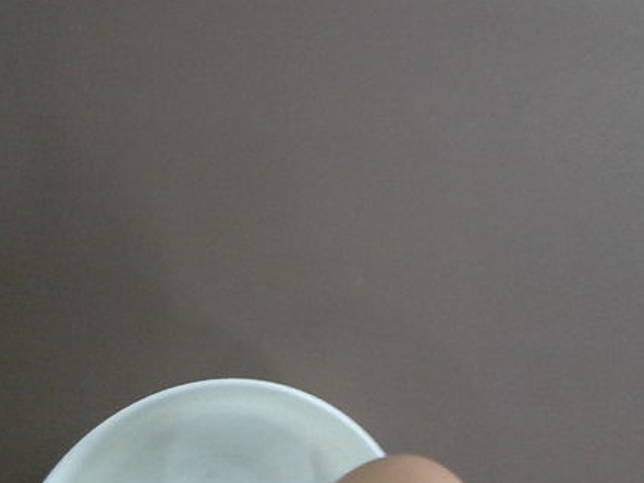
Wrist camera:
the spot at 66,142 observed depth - 9.9 in
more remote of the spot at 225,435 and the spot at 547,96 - The spot at 547,96
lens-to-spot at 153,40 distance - 10.2 in
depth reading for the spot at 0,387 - 9.5 in
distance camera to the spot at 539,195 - 11.1 in
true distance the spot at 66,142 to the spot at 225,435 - 4.6 in
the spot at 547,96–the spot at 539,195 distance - 1.6 in
